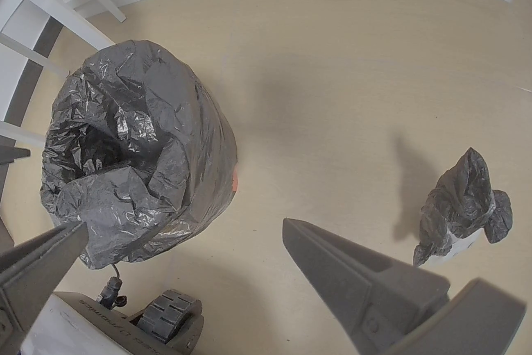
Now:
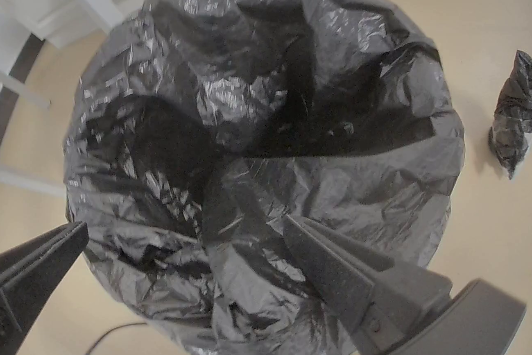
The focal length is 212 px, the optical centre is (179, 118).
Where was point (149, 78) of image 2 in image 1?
[84, 112]
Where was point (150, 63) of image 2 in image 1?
[84, 103]
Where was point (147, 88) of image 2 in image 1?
[83, 117]
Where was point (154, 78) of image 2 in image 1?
[85, 113]
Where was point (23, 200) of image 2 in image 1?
[40, 150]
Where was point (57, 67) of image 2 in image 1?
[77, 40]
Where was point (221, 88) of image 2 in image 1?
[128, 121]
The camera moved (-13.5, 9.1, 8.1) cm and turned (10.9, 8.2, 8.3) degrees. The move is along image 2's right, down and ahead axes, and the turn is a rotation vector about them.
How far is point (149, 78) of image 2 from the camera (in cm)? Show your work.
Same point in image 1: (84, 112)
Lens distortion: too large to triangulate
Estimated depth ≈ 15.5 cm
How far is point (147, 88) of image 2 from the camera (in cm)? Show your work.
Same point in image 1: (83, 117)
Lens distortion: too large to triangulate
Estimated depth ≈ 15.5 cm
